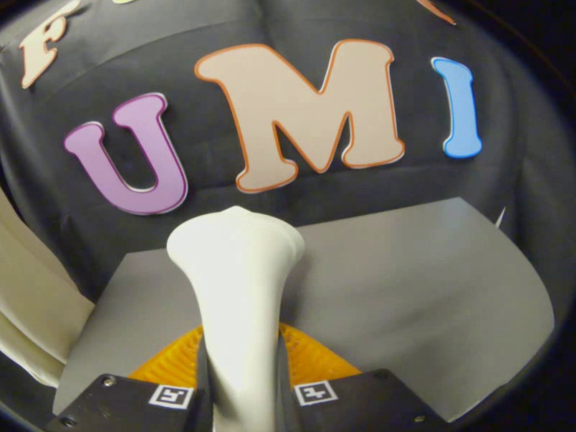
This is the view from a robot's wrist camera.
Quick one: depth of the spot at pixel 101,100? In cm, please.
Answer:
27.1
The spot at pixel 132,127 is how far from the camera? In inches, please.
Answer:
12.6
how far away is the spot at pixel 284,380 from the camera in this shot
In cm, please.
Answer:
7.3
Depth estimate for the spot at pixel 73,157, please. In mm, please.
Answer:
330
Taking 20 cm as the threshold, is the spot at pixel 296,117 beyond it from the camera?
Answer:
yep
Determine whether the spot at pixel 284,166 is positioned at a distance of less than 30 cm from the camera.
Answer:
nope
